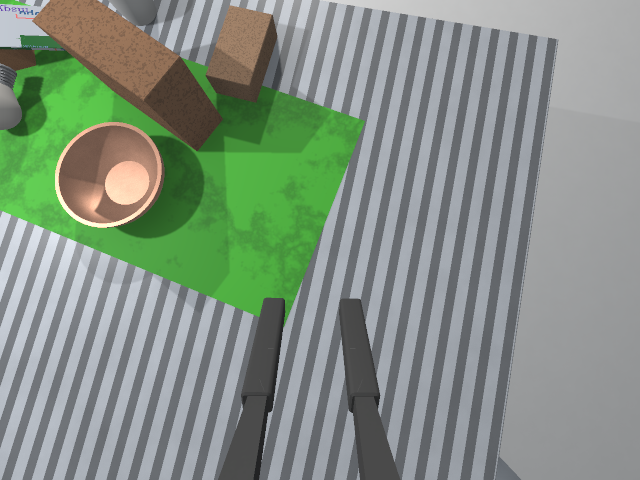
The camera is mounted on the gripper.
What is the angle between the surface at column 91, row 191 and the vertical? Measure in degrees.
about 55 deg

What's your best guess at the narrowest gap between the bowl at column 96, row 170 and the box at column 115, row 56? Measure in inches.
about 0.9 inches

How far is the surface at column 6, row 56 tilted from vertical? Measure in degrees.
about 0 deg

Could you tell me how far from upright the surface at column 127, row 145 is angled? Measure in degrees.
about 52 deg

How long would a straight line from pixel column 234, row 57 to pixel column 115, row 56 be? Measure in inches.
about 5.4 inches

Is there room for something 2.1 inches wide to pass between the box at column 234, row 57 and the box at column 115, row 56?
nope

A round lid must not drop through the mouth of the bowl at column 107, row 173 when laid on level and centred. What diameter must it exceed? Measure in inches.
about 4.9 inches

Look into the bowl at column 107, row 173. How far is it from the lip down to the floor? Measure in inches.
about 1.4 inches

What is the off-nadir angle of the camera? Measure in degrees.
about 8 deg

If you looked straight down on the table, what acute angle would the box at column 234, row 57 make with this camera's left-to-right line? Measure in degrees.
about 74 deg

